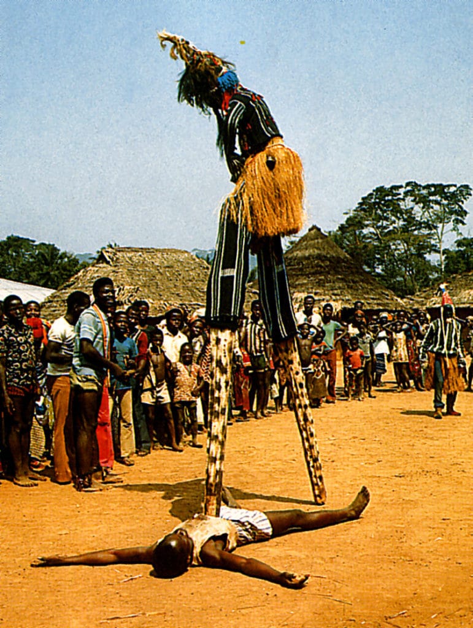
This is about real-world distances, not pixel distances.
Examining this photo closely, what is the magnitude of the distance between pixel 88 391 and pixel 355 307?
9341 millimetres

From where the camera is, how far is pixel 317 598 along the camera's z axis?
3.74 meters

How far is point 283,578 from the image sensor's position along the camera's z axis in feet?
12.6

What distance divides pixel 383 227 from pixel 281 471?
42.5 m

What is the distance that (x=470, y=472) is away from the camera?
274 inches

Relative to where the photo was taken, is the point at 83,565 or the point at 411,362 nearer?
the point at 83,565

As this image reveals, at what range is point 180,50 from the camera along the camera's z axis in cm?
530

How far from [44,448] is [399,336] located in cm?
901

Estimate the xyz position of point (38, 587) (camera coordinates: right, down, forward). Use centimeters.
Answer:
(-112, 156, 407)

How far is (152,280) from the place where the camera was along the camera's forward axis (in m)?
23.7

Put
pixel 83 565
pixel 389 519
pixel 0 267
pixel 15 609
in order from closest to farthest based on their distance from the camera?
pixel 15 609 → pixel 83 565 → pixel 389 519 → pixel 0 267

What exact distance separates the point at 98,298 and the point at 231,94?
2.44 metres

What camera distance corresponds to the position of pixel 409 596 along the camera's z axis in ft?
12.4

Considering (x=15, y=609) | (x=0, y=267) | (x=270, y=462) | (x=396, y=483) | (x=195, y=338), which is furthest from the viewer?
(x=0, y=267)

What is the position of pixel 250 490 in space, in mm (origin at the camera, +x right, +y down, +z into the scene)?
(125, 1562, 6324)

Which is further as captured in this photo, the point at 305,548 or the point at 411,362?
the point at 411,362

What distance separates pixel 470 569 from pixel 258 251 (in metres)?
2.63

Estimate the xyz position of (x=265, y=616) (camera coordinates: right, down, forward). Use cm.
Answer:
(14, 149, 352)

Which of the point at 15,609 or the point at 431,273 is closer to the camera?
the point at 15,609

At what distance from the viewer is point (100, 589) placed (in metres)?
4.00

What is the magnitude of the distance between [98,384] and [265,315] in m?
1.87

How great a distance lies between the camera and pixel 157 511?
19.0 feet

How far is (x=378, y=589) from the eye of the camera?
3.90 metres
